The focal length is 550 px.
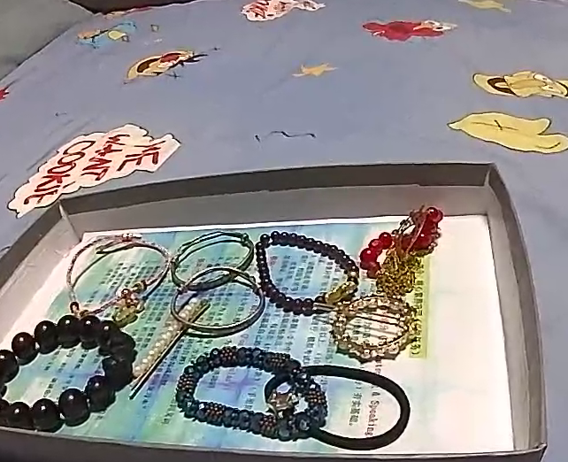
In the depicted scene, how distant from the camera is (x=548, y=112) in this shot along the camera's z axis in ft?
1.433

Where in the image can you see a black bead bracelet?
(55, 375)

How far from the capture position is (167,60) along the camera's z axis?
74.5 centimetres

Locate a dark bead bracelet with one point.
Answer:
(303, 273)

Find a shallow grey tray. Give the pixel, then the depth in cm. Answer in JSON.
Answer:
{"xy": [528, 329], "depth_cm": 18.6}

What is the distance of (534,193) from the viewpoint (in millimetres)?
321

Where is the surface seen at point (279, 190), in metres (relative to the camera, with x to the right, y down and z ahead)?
(-0.003, -0.024, 0.327)

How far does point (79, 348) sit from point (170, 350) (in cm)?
5.8

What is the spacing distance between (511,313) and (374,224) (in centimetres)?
11.3

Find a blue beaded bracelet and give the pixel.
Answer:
[249, 396]

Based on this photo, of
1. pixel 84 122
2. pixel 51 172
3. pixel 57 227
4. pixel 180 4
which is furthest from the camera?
pixel 180 4

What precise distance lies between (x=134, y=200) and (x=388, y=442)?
238mm

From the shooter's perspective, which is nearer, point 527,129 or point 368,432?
point 368,432

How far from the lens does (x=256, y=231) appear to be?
334 mm

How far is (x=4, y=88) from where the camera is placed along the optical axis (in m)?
0.769

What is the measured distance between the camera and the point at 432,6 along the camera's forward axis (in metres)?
0.849

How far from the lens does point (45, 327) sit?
0.278m

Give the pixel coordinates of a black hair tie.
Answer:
(370, 413)

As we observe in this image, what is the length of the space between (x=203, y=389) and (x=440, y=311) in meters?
0.114

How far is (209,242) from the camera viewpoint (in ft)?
1.092

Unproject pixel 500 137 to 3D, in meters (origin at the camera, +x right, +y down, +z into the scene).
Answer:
(0.164, -0.078, 0.398)

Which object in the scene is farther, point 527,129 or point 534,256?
point 527,129
